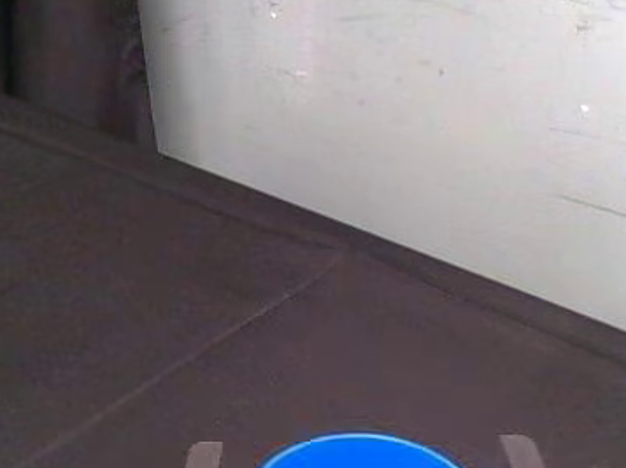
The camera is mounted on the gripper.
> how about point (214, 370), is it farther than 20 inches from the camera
no
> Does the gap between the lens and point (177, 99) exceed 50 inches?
no
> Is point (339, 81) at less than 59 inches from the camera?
yes
